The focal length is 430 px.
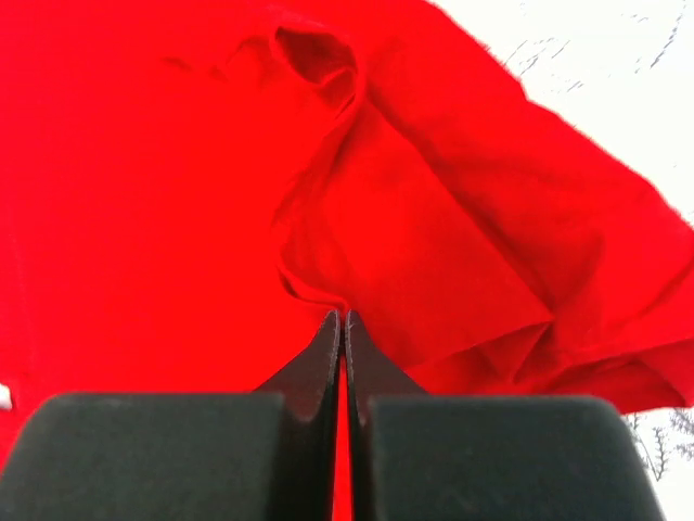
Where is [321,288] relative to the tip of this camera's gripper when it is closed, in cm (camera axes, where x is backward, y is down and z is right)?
(-3.4, -0.9, -1.0)

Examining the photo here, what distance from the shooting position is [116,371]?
0.822ft

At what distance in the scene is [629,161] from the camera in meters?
0.173

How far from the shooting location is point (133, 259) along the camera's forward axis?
0.786ft

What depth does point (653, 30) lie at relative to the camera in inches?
6.45

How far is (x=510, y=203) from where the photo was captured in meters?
0.173

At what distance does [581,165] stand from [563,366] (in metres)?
0.080

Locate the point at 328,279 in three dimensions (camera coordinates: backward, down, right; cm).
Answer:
(-18.3, 0.6, -0.8)

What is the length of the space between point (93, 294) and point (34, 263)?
4.8 cm

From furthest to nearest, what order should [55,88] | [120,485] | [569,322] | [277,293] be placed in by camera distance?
[55,88]
[277,293]
[569,322]
[120,485]

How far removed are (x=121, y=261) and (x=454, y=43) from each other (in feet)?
0.678

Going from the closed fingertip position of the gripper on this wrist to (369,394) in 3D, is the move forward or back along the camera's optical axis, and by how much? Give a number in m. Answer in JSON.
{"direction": "back", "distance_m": 0.070}

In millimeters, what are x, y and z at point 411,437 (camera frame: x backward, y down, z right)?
(-32, 13, 5)

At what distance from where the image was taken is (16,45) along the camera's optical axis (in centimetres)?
23.7

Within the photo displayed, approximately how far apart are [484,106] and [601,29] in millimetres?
53

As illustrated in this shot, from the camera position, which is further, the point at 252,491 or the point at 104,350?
the point at 104,350

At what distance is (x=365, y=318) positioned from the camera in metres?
0.179

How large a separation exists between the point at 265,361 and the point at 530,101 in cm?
17.0

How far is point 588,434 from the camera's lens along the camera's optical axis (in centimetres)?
3.2

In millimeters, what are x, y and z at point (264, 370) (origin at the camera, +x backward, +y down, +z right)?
(-215, 53, -42)

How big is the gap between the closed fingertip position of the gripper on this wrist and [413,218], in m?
0.055

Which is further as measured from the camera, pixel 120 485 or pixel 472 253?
pixel 472 253

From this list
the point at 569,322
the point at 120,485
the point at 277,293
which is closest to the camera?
the point at 120,485

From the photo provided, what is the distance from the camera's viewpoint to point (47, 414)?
34 mm

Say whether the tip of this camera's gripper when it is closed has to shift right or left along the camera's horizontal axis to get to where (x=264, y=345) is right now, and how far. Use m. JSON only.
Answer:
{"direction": "left", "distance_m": 0.041}

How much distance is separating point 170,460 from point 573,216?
171 millimetres

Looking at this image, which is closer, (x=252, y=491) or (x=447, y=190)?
(x=252, y=491)
